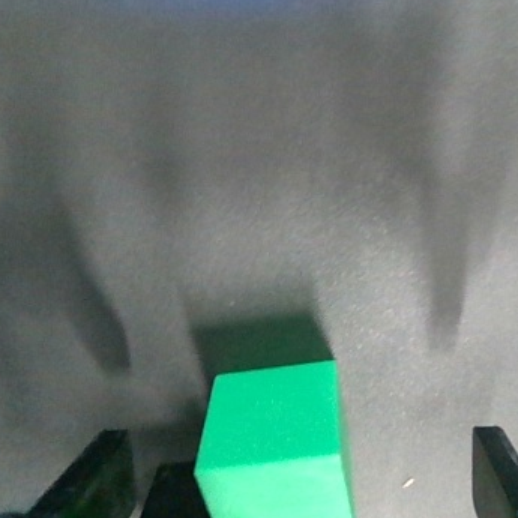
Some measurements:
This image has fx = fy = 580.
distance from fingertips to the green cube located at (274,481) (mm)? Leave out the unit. 37
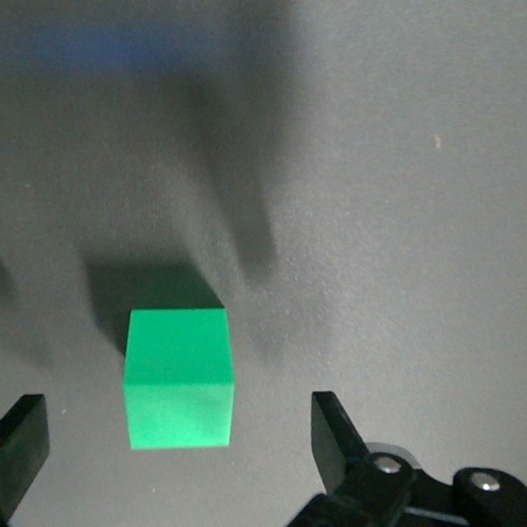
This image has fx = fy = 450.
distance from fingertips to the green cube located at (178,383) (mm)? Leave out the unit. 32
